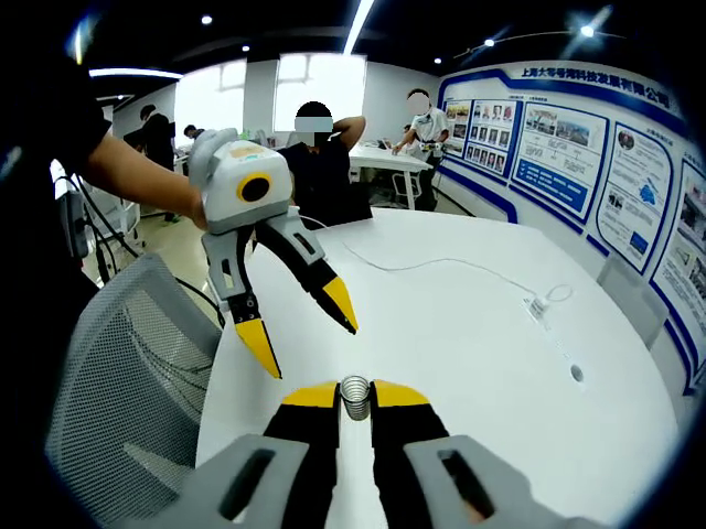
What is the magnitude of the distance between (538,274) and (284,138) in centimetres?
452.3

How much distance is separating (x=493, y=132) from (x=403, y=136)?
6.773 ft

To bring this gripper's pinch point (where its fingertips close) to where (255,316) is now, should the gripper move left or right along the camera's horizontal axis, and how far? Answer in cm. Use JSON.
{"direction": "left", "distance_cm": 8.1}

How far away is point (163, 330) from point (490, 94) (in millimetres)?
3814

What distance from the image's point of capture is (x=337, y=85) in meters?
3.25

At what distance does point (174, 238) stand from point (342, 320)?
2.76 metres

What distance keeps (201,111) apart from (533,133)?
5405 mm

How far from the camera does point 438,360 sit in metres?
0.30

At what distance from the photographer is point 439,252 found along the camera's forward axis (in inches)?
21.76

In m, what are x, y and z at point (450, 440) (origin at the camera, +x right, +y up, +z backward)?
(0.027, -0.049, -0.051)

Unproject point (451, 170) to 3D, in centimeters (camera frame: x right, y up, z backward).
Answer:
(164.9, 179.0, -353.7)

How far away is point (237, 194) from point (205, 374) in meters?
0.27

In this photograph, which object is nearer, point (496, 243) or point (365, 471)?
point (365, 471)

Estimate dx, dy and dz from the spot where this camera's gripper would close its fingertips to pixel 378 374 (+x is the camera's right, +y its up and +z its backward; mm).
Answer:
(24, -67, -150)

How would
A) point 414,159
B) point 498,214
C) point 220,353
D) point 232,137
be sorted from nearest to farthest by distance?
point 232,137
point 220,353
point 414,159
point 498,214

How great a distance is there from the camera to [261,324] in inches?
6.37

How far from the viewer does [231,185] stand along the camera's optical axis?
137 millimetres

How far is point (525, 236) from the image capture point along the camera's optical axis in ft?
2.50

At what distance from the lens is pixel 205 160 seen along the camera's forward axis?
129 millimetres

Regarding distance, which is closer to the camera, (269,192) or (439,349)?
(269,192)

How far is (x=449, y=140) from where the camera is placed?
343.8 cm

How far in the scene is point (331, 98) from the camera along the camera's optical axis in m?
3.40

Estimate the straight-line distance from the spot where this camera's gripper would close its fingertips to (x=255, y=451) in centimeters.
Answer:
8.7

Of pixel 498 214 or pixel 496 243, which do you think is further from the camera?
pixel 498 214

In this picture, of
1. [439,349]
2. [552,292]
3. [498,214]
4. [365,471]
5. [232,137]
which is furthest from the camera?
[498,214]

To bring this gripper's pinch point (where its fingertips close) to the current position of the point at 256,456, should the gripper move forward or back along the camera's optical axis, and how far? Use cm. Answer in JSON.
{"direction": "back", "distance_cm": 8.1}

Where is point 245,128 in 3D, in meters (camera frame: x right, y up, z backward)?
(-2.146, 2.779, -3.458)
